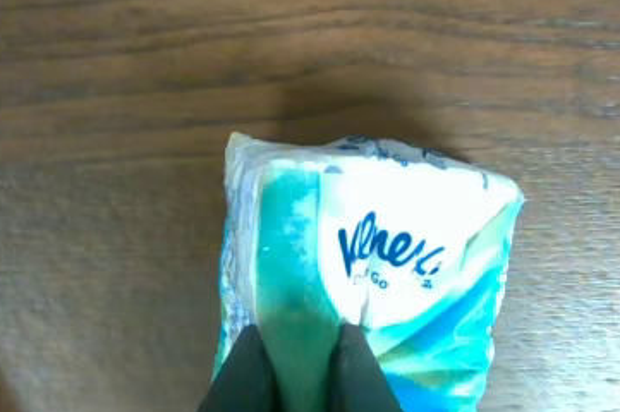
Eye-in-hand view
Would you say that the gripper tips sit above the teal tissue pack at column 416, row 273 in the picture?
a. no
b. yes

a

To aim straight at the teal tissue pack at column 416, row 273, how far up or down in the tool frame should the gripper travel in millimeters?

Up: 14 millimetres

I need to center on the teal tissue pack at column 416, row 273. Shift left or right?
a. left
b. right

b

